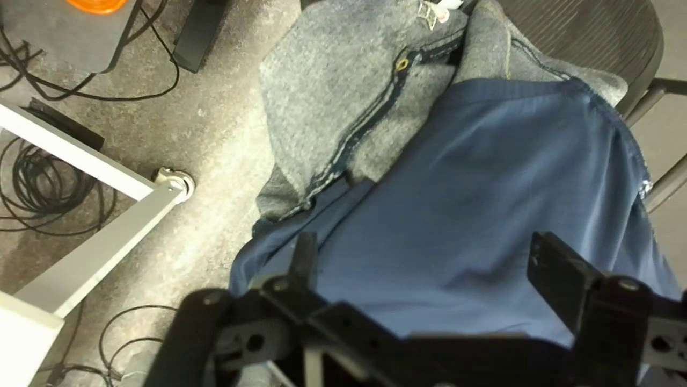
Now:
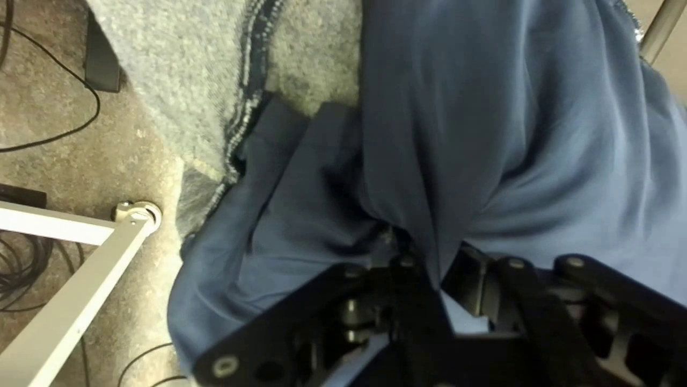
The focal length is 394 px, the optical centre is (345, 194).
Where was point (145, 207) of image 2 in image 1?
[183, 178]
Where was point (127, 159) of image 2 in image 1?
[182, 131]
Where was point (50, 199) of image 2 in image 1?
[105, 145]
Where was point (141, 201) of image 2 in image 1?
[181, 171]
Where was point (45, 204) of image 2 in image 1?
[100, 147]
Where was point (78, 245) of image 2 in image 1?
[115, 192]
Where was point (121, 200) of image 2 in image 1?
[164, 165]
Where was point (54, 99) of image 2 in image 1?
[139, 61]
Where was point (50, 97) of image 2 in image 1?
[137, 58]
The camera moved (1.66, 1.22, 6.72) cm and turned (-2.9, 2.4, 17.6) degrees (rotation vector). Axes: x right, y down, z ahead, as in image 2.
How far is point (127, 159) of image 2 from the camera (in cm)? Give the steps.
Match in image 1: (182, 131)
Lens distortion: small
Corrected for the turn = (182, 131) rotated by (2.9, -2.4, -17.6) degrees = (147, 166)
Parallax in x = 147 − 127 = 20 px
Pixels from centre = 147 − 345 = -198 px
Depth = (focal length × move right − pixels from centre × move ahead) / parallax = (394 × 1.66 − (-198) × 6.72) / 20 = (654.04 − (-1330.56)) / 20 = 1984.6 / 20 = 99.2 cm
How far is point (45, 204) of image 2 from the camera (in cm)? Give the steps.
Match in image 1: (100, 147)
Lens distortion: small
Corrected for the turn = (100, 147) rotated by (2.9, -2.4, -17.6) degrees = (70, 207)
Parallax in x = 70 − 45 = 25 px
Pixels from centre = 70 − 345 = -275 px
Depth = (focal length × move right − pixels from centre × move ahead) / parallax = (394 × 1.66 − (-275) × 6.72) / 25 = (654.04 − (-1848)) / 25 = 2502.04 / 25 = 100.1 cm
